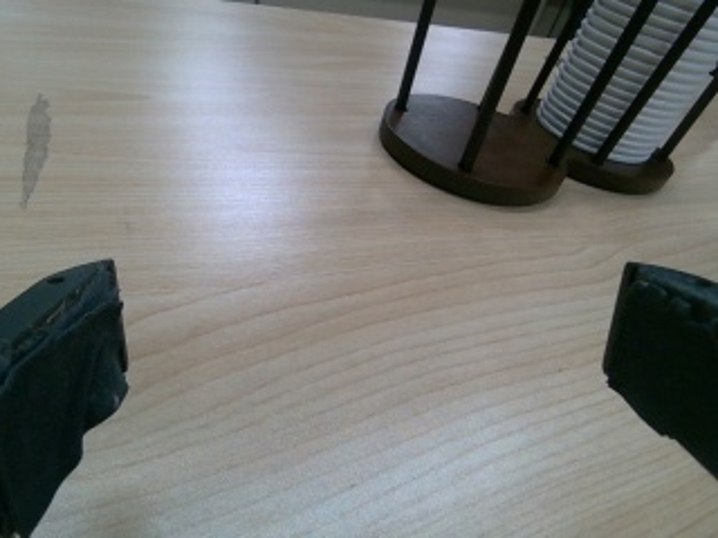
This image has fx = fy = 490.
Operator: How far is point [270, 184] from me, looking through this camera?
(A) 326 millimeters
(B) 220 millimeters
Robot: (B)
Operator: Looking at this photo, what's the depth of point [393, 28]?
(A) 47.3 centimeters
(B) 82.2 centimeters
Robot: (A)
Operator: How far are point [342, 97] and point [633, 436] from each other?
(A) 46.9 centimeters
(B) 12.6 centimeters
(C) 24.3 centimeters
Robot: (C)
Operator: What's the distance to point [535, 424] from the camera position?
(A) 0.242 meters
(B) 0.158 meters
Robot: (B)
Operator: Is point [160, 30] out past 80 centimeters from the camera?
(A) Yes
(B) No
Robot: (B)
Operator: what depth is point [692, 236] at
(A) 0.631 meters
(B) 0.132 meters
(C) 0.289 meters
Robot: (C)
